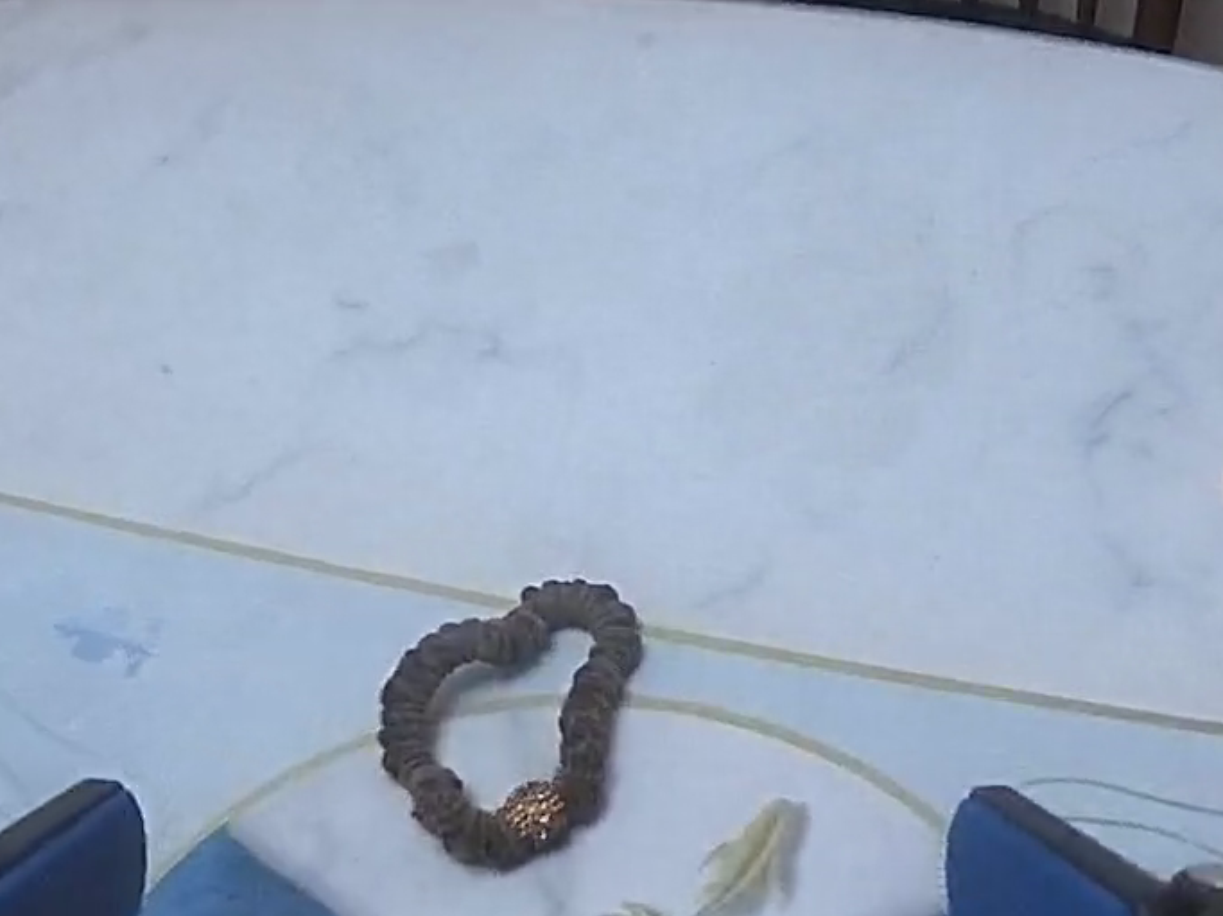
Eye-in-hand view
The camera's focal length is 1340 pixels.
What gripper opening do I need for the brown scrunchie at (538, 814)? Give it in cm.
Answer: Approximately 6.5 centimetres.
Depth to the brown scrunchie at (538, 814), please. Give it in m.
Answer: Somewhere near 0.310 metres.
